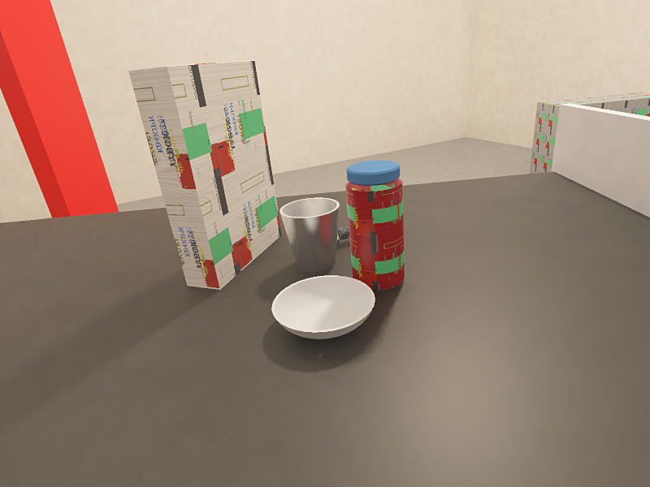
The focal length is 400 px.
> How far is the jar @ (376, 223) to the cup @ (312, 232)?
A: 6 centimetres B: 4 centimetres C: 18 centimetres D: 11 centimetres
D: 11 centimetres
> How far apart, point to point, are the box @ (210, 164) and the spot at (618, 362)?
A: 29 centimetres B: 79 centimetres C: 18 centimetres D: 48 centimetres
D: 48 centimetres
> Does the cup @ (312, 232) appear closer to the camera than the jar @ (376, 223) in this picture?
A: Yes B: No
B: No
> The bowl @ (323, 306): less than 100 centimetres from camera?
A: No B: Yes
B: Yes
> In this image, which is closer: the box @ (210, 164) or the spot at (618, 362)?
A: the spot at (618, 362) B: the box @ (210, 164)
A: the spot at (618, 362)
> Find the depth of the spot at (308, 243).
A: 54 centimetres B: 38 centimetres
A: 54 centimetres
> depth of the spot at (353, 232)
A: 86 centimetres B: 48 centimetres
B: 48 centimetres
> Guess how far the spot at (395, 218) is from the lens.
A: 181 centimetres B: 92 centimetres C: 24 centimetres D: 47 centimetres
D: 47 centimetres
